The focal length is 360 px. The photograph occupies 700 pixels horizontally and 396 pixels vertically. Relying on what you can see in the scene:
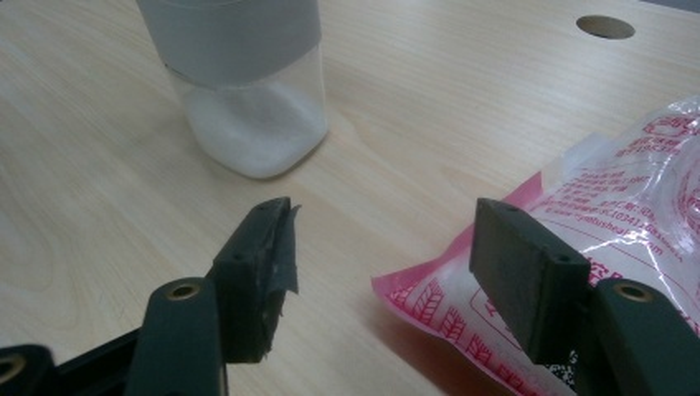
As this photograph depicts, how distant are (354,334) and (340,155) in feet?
0.368

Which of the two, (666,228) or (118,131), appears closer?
(666,228)

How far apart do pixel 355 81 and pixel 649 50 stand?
25.7cm

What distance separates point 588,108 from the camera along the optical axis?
257mm

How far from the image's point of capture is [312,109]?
0.674 ft

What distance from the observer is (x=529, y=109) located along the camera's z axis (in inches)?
10.07

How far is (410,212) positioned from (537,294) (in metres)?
0.129

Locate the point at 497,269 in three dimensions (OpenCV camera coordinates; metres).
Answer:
(0.037, 0.017, 0.087)

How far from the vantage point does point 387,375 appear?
148mm

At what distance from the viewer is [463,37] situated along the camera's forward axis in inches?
12.87

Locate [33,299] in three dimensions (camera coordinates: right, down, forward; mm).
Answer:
(-151, 48, 171)

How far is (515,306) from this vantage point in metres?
0.079

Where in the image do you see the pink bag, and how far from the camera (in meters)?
(595,230), 0.129 meters

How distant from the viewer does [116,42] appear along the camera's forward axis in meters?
0.333

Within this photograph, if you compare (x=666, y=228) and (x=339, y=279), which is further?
(x=339, y=279)

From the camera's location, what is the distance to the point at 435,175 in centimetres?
21.7

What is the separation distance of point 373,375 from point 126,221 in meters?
0.156

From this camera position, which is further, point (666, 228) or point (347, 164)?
point (347, 164)
